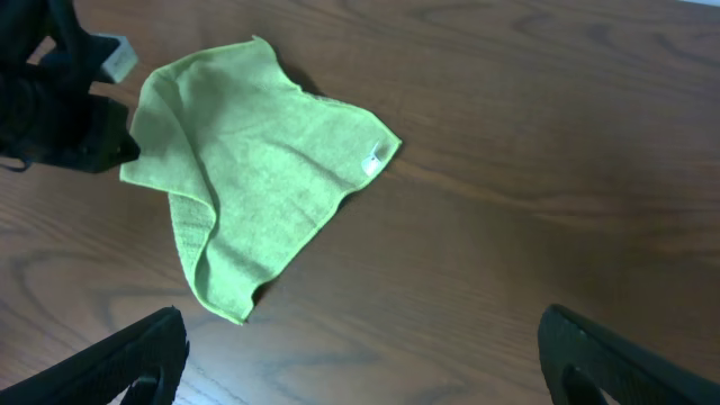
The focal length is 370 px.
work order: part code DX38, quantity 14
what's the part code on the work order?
DX38
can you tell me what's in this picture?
a crumpled light green cloth lies on a brown wood-grain surface, with black gripper parts at the bottom corners and another black device at the upper left.
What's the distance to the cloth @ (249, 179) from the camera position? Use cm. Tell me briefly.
Somewhere near 41.6 centimeters.
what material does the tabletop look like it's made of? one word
wood
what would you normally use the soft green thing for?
it's normally used for wiping or drying things.
